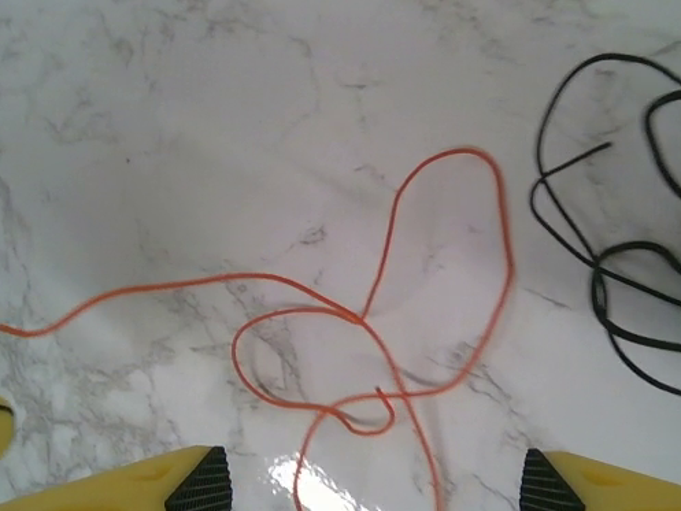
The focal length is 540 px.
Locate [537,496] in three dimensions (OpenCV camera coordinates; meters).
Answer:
(0.031, 0.038, 0.083)

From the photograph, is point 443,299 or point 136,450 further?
point 136,450

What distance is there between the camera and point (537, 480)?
8.3 centimetres

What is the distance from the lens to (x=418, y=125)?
0.23 m

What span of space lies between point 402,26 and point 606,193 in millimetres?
117

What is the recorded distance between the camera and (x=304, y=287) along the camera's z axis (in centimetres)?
24.1

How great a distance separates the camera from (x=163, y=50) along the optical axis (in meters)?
0.32

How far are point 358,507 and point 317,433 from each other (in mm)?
34

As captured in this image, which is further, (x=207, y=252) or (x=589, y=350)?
(x=207, y=252)

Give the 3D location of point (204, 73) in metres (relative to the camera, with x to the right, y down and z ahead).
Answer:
(-0.072, -0.098, 0.296)

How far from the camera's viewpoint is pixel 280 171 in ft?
0.85

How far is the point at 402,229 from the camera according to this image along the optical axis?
223 millimetres

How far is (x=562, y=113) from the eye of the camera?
19.9 centimetres

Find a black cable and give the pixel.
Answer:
[543,166]

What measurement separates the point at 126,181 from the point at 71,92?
8.9cm

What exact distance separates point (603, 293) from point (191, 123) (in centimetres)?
22.1

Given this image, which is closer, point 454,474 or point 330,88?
point 454,474

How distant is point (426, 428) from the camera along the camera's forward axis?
20.3cm
